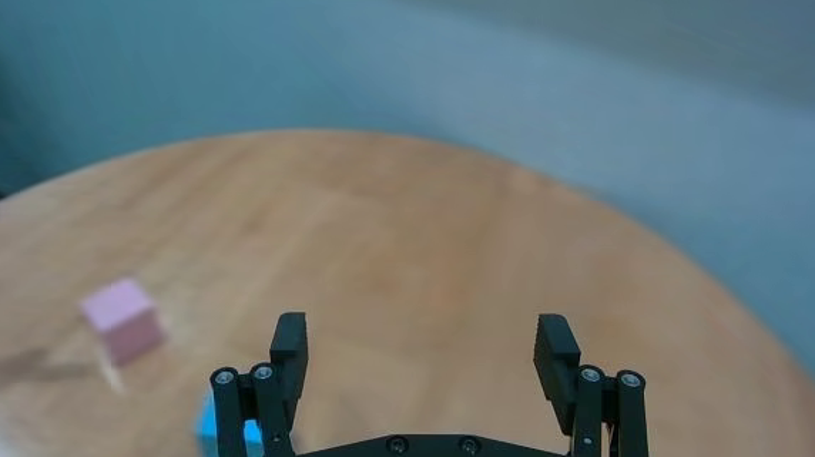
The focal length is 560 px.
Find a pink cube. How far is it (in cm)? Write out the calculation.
Location: (120, 312)
Endpoints: (105, 286), (144, 351)
Apparent size = √((144 − 105)² + (351 − 286)²) = 76 px
True size ≈ 4.3 cm
Depth = focal length × true size ÷ apparent size = 560 × 4.3 ÷ 76 = 31.7 cm
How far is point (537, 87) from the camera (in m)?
0.464
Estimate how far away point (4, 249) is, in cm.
38.6
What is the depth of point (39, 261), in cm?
37.9
